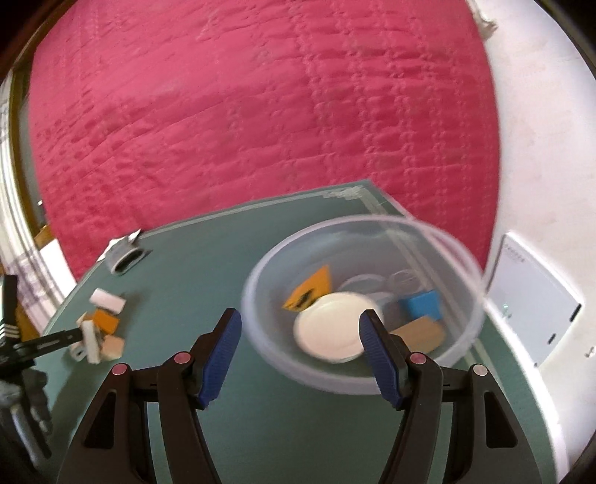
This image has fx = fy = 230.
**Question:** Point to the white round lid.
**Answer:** <330, 331>

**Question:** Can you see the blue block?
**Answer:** yes

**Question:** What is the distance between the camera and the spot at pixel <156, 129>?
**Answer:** Maybe 43.7 cm.

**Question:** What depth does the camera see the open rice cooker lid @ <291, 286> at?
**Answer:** This photo doesn't show any open rice cooker lid.

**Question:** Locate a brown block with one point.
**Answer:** <421, 333>

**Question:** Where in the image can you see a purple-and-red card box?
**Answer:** This photo doesn't show any purple-and-red card box.

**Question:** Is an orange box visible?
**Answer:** yes

